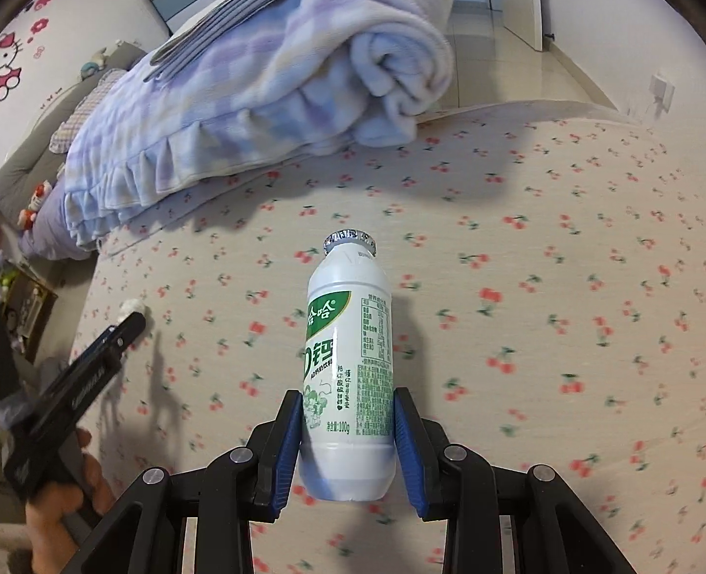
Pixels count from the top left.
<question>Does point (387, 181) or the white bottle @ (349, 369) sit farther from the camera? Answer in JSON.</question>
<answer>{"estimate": "point (387, 181)"}</answer>
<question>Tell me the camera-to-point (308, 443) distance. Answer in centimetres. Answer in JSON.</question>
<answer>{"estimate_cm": 9.4}</answer>
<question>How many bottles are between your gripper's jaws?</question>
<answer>There is one bottle between my gripper's jaws.</answer>
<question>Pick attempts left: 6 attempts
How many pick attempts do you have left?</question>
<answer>I have 6 attempts left.</answer>
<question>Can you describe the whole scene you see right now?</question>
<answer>My gripper's jaws are on either side of a small drink container with a foil top, which is over a pale surface patterned with little cherries. A folded plaid blanket sits at the far side, with a tiled floor and a doorway beyond it. On the left, a person's hand is holding a black device.</answer>
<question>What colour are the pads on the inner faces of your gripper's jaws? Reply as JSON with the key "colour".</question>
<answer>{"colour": "blue"}</answer>
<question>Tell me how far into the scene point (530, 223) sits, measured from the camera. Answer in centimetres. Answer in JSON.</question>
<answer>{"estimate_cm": 17.7}</answer>
